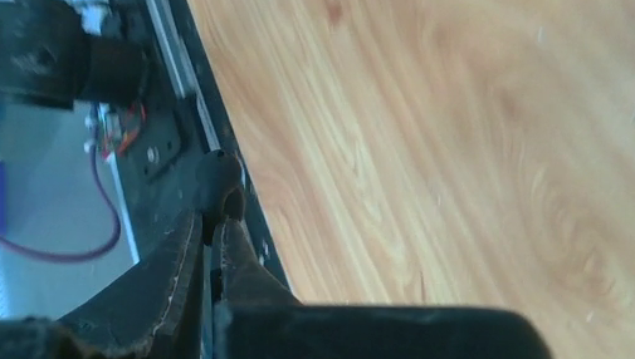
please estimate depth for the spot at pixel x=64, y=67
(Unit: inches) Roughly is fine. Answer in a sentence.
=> The range from the camera to the spot at pixel x=64, y=67 is 15 in.
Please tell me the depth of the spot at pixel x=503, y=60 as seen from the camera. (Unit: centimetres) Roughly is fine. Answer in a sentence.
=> The camera is separated from the spot at pixel x=503, y=60 by 27 cm.
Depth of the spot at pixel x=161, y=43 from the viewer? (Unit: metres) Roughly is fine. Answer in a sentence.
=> The distance between the lens and the spot at pixel x=161, y=43 is 0.46 m.
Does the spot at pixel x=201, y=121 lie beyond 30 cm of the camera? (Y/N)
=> Y
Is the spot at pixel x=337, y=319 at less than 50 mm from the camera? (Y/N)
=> Y
